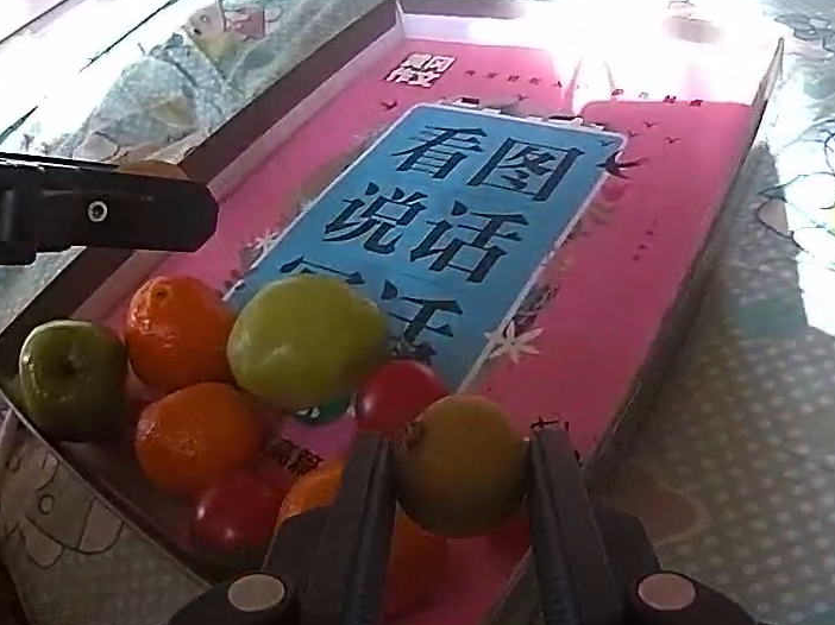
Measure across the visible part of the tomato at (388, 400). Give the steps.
Actual span ≈ 2.6 cm
Opposite edges: (358, 427), (427, 367)
Apparent span = √((427 − 358)² + (427 − 367)²) = 91 px
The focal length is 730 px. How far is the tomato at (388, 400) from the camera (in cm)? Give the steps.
Depth = focal length × actual span / apparent span = 730 × 2.6 / 91 = 20.9 cm
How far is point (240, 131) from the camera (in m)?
0.33
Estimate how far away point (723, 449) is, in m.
0.20
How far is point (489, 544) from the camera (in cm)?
18.3
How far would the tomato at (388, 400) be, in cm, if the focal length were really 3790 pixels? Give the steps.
Depth = focal length × actual span / apparent span = 3790 × 2.6 / 91 = 108.3 cm
